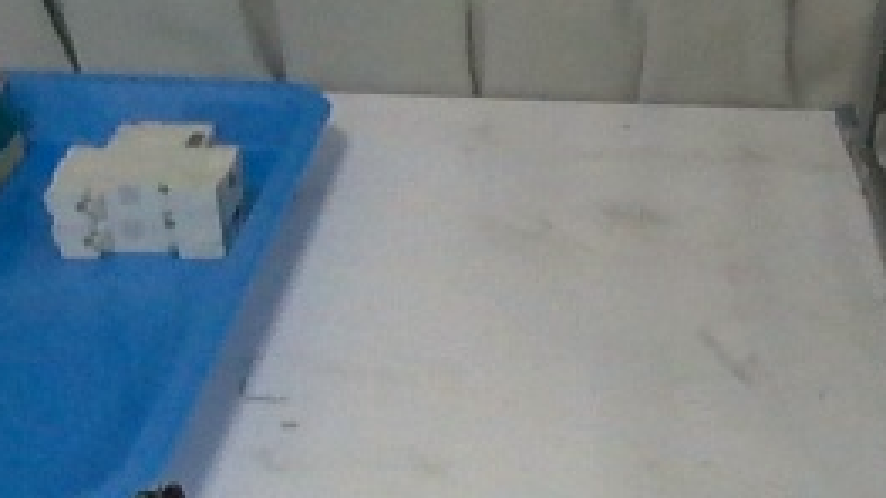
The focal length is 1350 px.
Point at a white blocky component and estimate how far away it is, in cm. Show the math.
Pixel: (156, 186)
Opposite edges: (48, 190), (240, 190)
Span in the image = 240 - 48 = 192 px
Actual span ≈ 8.3 cm
Depth = focal length × actual span / span in the image = 1350 × 8.3 / 192 = 58.4 cm
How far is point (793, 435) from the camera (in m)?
0.51
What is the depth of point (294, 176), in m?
0.63
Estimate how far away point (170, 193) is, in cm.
59.1
